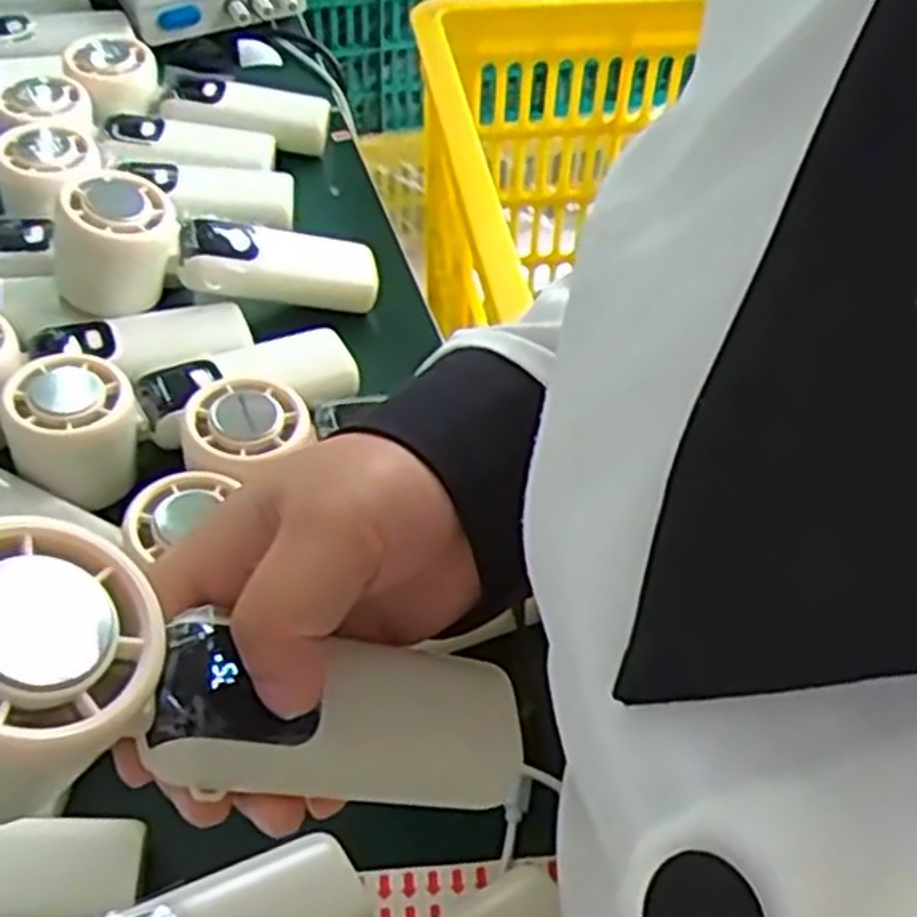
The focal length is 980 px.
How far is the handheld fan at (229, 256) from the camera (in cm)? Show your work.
Opposite edges: (52, 256), (375, 256)
Real size: about 17.3 cm
Size in pixels = 375 - 52 = 323 px
Depth = focal length * real size / size in pixels = 980 * 17.3 / 323 = 52.5 cm
